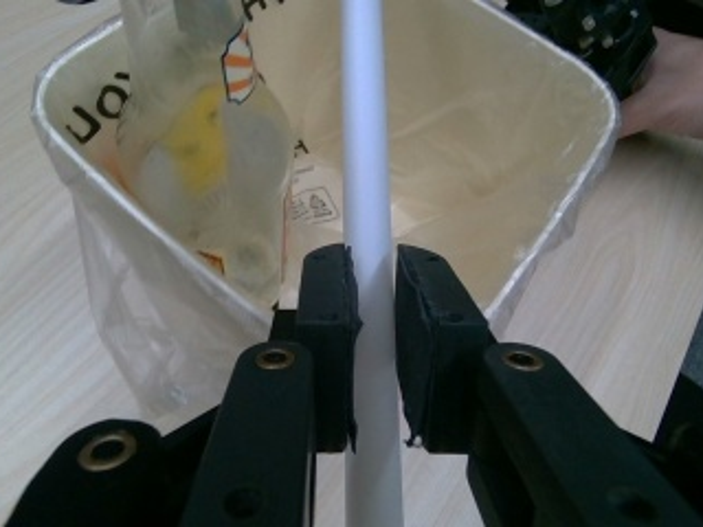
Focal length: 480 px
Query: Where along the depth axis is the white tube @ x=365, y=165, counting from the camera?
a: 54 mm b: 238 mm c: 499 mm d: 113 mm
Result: d
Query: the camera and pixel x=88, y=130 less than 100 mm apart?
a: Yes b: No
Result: b
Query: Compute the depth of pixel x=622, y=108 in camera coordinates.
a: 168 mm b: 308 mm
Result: b
